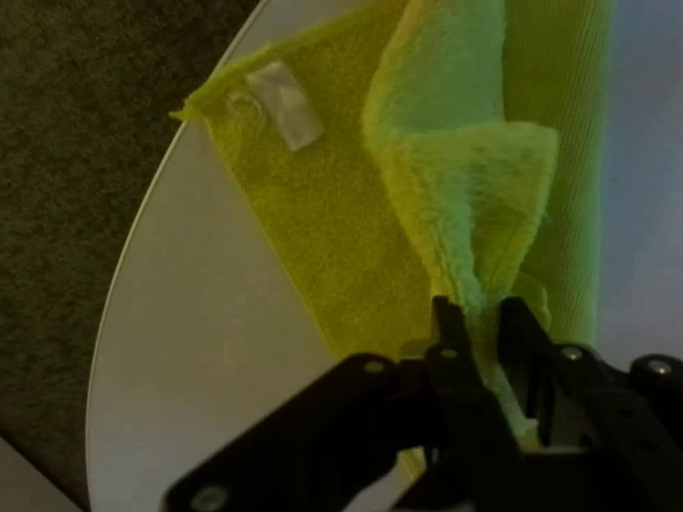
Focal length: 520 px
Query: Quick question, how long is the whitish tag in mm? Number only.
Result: 38
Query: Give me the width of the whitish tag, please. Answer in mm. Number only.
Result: 19
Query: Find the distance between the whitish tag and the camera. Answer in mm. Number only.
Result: 230
